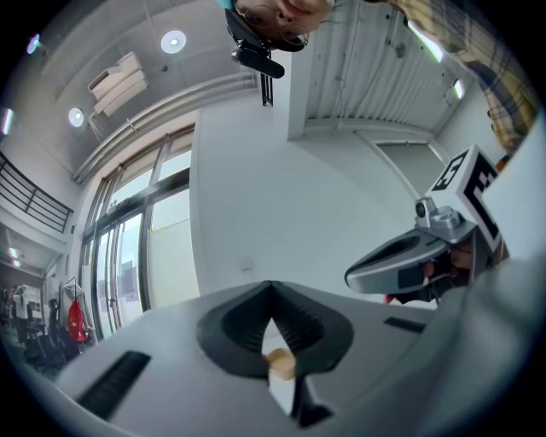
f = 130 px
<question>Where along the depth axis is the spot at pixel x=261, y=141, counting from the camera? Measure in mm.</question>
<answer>1476 mm</answer>
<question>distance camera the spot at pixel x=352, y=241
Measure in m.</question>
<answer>0.920 m</answer>
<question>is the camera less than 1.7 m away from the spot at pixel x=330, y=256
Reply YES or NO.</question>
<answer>YES</answer>
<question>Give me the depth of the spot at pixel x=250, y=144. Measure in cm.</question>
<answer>144.7 cm</answer>
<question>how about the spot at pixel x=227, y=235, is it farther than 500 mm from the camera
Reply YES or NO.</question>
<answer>YES</answer>
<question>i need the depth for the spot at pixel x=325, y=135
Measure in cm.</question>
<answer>156.1 cm</answer>
